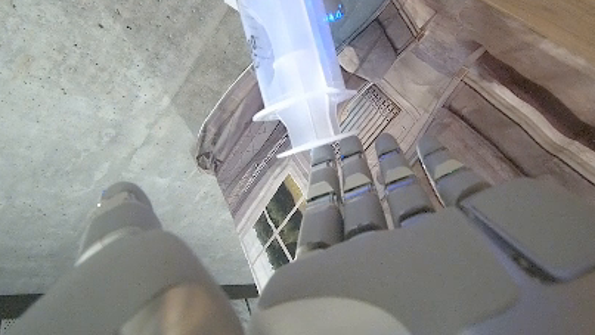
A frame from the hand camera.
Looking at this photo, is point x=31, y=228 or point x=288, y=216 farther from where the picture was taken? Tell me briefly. Point x=31, y=228 lies farther out.
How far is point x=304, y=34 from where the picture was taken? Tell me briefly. Close to 17.9 cm.
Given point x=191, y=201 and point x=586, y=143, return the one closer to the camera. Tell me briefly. Point x=586, y=143, I think.
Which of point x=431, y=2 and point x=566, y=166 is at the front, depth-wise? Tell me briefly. That would be point x=566, y=166.
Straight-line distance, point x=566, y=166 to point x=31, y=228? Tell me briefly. About 137.1 cm apart.
